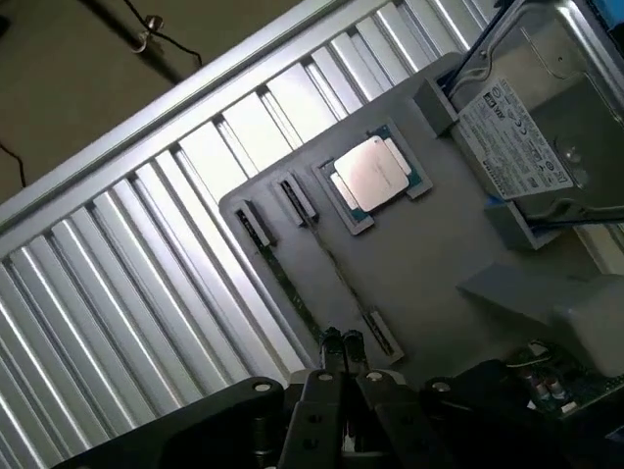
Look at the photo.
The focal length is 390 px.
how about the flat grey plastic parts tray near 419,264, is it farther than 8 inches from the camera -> yes
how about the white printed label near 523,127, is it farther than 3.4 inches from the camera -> yes
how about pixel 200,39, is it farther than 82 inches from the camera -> no
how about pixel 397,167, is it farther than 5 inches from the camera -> yes
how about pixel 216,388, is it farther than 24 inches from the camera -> no
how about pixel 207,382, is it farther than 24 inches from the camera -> no
